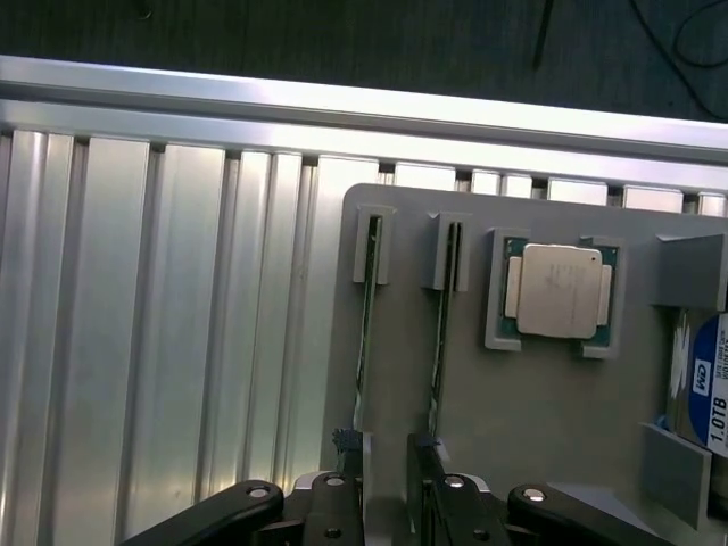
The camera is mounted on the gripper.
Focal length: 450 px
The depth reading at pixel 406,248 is 0.224 m.
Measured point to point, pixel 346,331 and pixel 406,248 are 0.051 m apart.
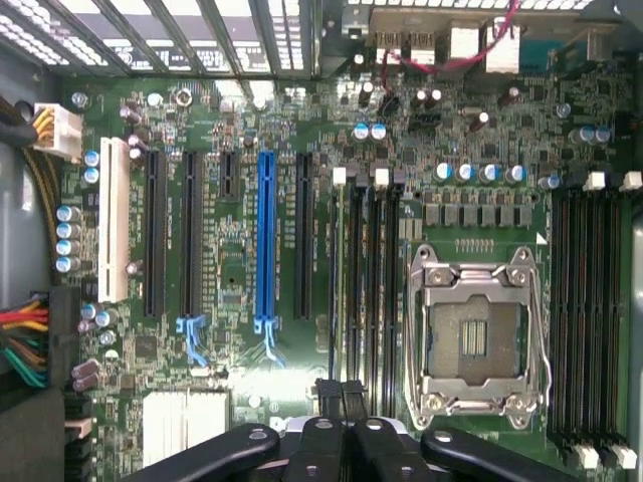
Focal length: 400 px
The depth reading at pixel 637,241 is 0.222 m.
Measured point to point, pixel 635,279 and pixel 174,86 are 0.282 m apart.
